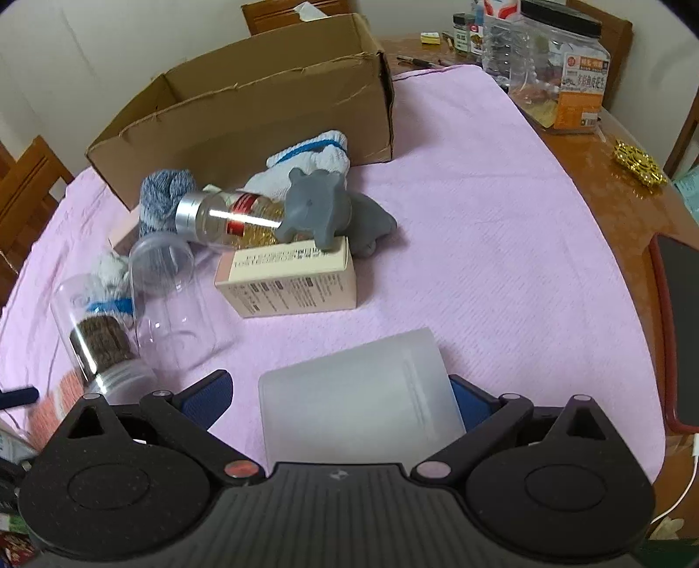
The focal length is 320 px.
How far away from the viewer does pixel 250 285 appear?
0.181 m

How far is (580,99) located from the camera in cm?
21.9

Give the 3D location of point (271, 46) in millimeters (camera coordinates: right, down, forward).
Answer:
(-88, -335, 327)

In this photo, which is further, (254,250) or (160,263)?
(160,263)

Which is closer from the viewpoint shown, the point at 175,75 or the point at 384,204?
the point at 384,204

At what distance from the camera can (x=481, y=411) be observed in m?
0.097

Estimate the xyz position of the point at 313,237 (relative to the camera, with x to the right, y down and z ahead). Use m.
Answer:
(-0.014, -0.035, 0.180)

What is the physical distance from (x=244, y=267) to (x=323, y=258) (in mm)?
47

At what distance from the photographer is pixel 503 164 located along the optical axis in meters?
0.244

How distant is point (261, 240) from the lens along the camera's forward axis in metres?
0.195

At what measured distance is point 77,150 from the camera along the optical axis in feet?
3.958

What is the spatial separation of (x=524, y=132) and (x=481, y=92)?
100mm

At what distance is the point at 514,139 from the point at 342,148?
0.180 m

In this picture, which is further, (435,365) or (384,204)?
(384,204)

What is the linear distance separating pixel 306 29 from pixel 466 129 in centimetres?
24.6

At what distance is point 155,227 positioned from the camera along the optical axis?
8.38 inches

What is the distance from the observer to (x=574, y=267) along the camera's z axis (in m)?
0.181

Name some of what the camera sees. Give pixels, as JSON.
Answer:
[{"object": "frosted container", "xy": [358, 393]}]
